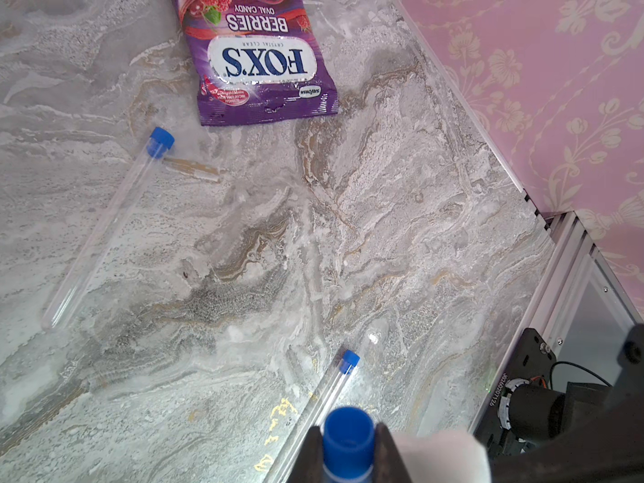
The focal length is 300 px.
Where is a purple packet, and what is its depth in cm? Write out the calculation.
Position in the image: (254, 48)
Endpoints: (195, 64), (318, 48)
Span in the image = √((318 - 195)² + (64 - 48)²) = 124 px
Physical span ≈ 11.5 cm
Distance = focal length · physical span / span in the image = 300 · 11.5 / 124 = 27.8 cm
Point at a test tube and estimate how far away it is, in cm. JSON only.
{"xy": [61, 311], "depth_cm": 21.7}
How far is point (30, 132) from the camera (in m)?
0.219
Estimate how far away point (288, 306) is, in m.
0.288
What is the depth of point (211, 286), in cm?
26.1
